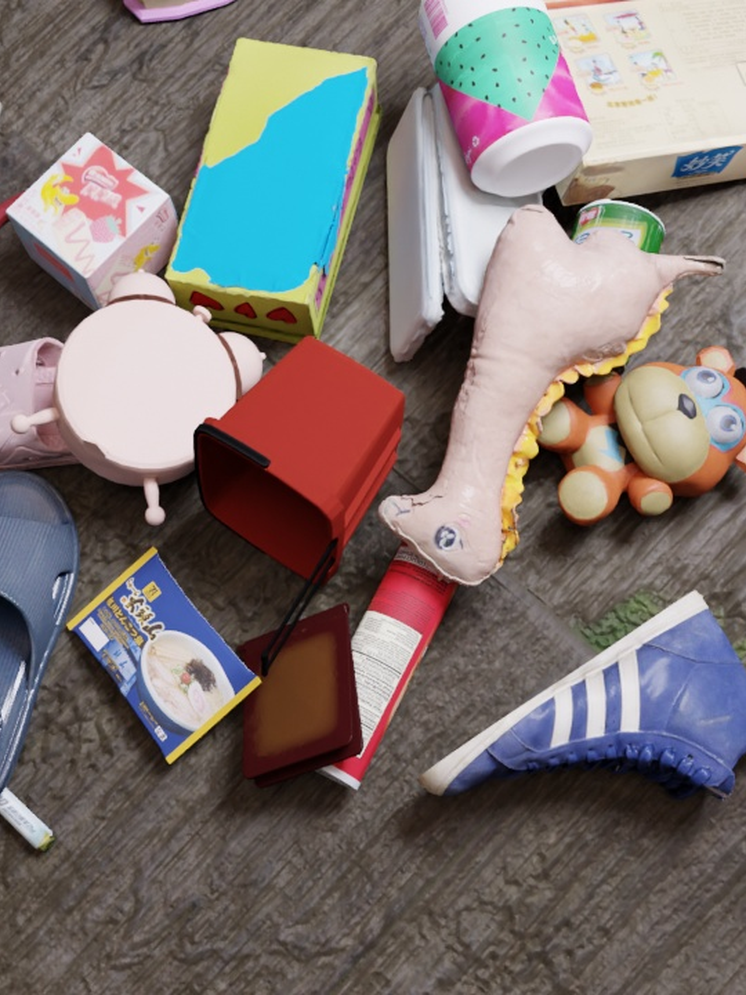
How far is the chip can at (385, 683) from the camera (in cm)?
89.5
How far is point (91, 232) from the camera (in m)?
0.965
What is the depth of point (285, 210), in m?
0.959
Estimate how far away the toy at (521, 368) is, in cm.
86.1
